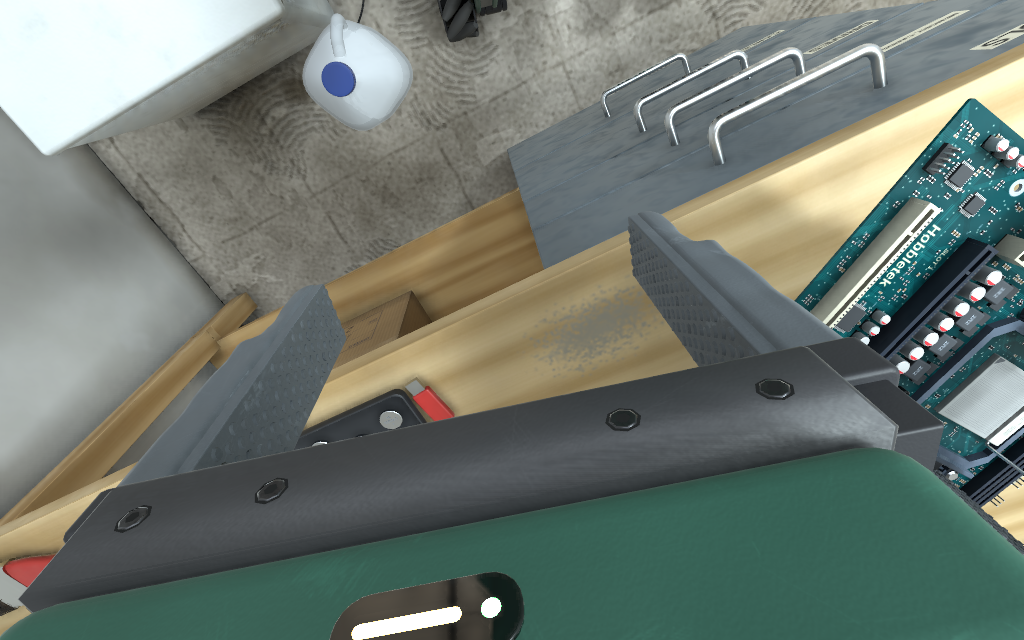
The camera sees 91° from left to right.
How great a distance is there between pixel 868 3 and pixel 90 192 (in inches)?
63.26

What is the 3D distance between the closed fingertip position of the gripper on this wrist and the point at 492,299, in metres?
0.232

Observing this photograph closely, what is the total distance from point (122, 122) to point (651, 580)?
0.974 m

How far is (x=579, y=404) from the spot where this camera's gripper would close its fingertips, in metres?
0.116

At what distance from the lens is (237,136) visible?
1.057 meters

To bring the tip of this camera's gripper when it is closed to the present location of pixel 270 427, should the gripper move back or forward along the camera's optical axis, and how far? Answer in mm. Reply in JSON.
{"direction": "back", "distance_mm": 56}

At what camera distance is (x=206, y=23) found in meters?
0.638

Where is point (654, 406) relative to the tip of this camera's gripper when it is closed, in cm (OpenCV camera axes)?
(3.1, 2.7, -11.5)

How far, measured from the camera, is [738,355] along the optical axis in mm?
102

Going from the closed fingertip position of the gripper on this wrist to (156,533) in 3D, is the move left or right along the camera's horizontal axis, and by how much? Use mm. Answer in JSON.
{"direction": "left", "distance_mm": 37}

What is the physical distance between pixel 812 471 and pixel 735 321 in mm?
54

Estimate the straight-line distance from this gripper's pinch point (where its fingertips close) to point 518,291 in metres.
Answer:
0.222

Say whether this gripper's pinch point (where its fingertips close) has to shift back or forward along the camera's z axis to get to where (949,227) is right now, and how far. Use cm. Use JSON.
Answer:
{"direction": "forward", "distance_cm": 5.3}

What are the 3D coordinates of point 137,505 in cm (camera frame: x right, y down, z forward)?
(-5.6, 2.8, 7.4)

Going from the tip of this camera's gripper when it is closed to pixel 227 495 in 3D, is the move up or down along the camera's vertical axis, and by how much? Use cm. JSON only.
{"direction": "down", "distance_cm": 4.0}

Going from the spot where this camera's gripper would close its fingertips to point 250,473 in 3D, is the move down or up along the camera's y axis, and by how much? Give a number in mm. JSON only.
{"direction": "down", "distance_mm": 38}

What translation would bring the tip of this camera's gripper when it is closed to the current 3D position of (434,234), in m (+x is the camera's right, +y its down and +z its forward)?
(-0.139, -0.151, 0.788)

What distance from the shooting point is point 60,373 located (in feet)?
2.629

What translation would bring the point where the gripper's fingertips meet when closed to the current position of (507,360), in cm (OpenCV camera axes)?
(0.7, 5.0, 24.5)

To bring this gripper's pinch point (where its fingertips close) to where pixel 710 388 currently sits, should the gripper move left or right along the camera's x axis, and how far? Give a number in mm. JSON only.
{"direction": "right", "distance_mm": 39}
